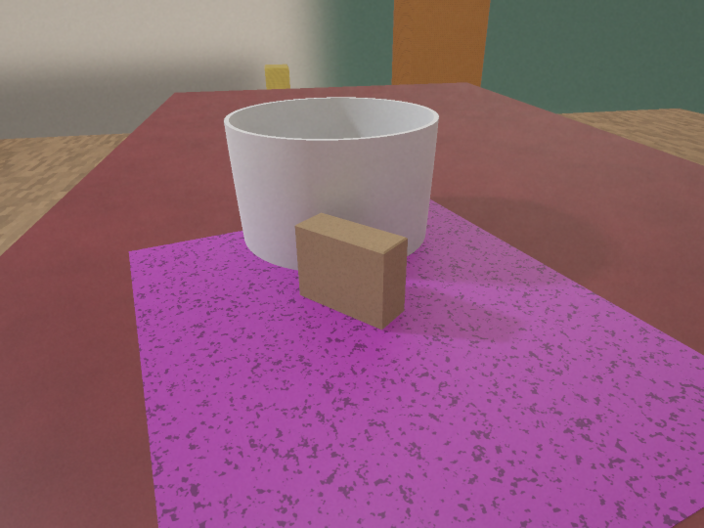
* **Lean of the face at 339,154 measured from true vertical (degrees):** 1°
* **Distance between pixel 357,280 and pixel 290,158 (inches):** 3.2 in
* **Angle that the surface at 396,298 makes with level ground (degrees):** 90°
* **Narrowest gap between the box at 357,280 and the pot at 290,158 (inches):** 0.3 in
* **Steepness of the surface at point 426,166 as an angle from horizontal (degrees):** 87°
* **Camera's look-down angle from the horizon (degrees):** 28°
